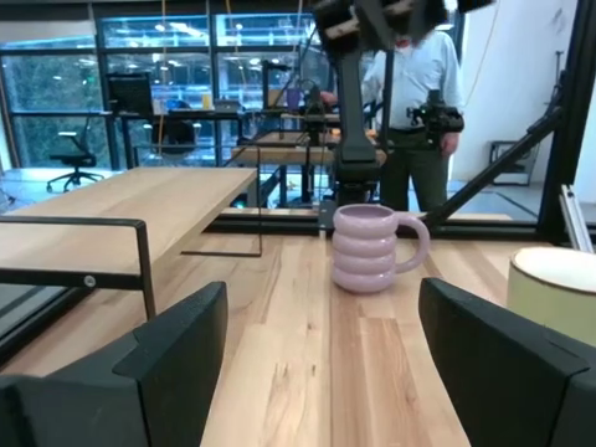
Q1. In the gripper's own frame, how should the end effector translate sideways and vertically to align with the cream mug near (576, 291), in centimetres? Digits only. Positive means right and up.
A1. (20.7, -9.0)

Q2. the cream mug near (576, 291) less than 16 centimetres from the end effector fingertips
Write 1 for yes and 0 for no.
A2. 0

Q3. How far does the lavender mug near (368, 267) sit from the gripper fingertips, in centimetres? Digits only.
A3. 43.3

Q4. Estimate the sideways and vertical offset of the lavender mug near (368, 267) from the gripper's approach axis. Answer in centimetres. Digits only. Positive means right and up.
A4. (9.8, -17.4)

